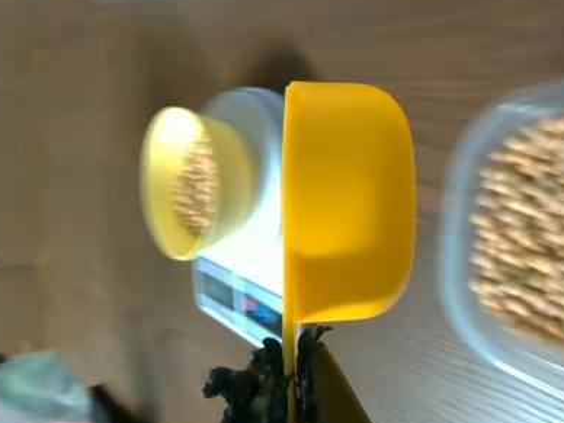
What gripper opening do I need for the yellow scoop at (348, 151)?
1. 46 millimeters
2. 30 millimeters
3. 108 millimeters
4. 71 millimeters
2.
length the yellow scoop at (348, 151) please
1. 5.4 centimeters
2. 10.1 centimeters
1.
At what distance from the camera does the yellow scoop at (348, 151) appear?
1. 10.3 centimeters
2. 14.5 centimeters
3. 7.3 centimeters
1.
